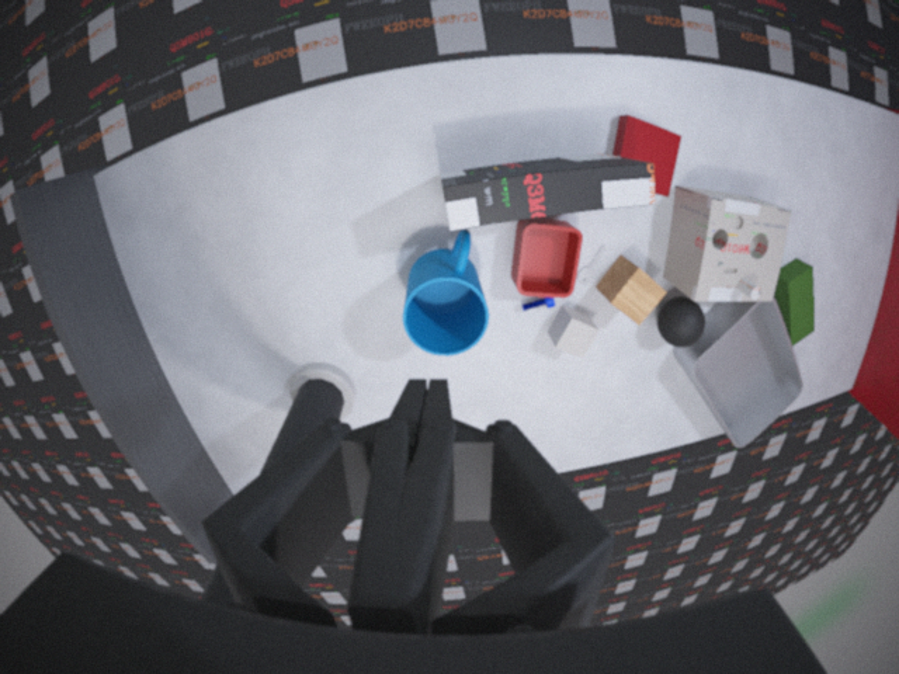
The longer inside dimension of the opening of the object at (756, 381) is 0.25 meters.
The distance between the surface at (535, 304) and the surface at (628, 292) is 0.11 meters.
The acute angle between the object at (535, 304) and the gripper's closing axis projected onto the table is 17 deg.
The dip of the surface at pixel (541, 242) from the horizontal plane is 0 deg.
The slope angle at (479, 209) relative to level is 0 deg.
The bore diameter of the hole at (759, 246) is 0.03 meters.
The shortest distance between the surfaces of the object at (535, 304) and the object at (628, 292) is 0.06 meters.
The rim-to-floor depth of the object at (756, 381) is 0.05 meters.
